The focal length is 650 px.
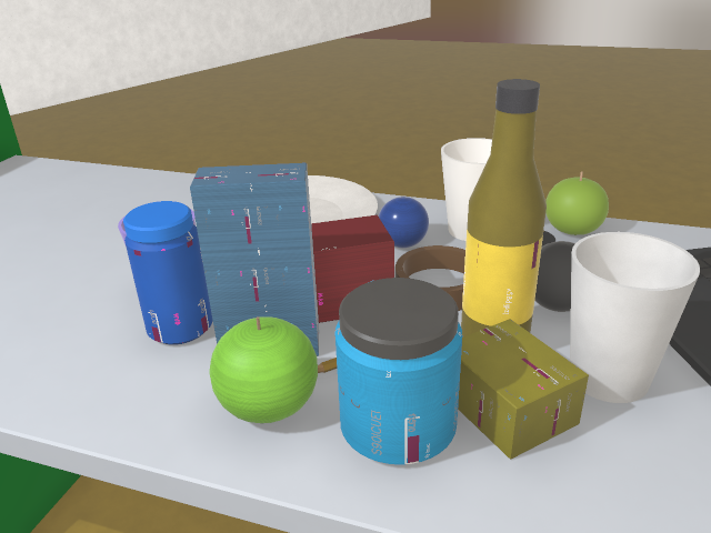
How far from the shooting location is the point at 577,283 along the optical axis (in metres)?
0.480

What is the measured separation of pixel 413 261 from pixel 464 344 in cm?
19.5

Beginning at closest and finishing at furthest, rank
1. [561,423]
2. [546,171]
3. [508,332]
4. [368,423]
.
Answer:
[368,423] < [561,423] < [508,332] < [546,171]

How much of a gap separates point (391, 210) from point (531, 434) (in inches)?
12.54

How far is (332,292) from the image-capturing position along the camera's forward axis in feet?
1.971

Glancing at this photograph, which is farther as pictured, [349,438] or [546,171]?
[546,171]

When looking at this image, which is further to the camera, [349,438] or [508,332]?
[508,332]

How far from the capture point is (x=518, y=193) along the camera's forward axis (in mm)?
479

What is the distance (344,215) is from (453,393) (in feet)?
1.301

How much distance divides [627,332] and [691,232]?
0.354 m

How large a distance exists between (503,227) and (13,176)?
2.620 ft

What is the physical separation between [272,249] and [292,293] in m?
0.044

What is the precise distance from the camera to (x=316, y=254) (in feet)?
1.894

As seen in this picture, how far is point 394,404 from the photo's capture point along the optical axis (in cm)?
42.5

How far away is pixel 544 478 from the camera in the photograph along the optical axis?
1.463 ft

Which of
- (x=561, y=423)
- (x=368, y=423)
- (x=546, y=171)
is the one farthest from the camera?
(x=546, y=171)

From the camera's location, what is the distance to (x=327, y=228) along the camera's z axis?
616 millimetres

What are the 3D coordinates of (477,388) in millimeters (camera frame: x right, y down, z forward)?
(89, 89, 473)

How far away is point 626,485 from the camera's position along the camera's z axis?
0.438 m

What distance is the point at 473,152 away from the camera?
0.760m

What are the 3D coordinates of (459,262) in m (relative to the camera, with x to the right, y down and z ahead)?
(0.110, -0.004, 0.683)

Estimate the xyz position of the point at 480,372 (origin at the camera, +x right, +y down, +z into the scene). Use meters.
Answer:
(0.091, 0.077, 0.469)

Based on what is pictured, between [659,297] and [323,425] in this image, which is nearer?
[659,297]
